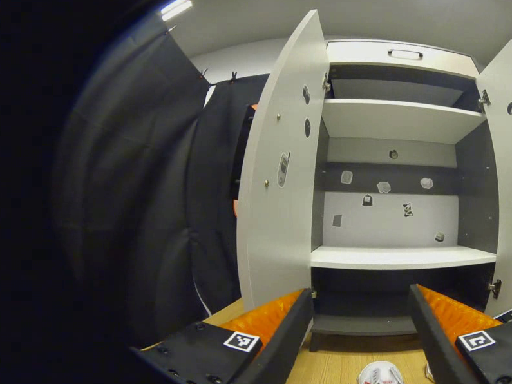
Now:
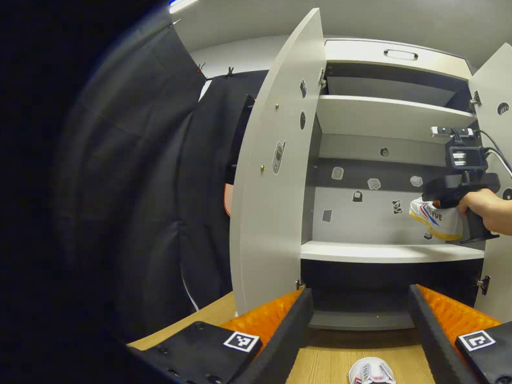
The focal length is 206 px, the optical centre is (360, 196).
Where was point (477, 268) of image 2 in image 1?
[489, 272]
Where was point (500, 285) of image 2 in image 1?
[511, 289]
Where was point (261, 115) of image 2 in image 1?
[263, 126]
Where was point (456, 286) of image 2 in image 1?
[466, 290]
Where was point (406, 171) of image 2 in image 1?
[416, 173]
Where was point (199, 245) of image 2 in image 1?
[209, 250]
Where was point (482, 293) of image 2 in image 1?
[494, 297]
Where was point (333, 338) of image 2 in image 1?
[345, 343]
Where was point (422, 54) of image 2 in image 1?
[427, 53]
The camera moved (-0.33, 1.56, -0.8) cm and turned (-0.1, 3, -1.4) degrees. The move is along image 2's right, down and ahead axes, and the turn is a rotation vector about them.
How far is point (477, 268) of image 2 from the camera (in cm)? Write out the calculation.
Same point in image 1: (489, 272)
Lens distortion: too large to triangulate
Depth by eye ≈ 47.2 cm
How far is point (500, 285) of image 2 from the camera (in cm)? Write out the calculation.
Same point in image 1: (511, 289)
Lens distortion: too large to triangulate
Depth by eye ≈ 35.6 cm
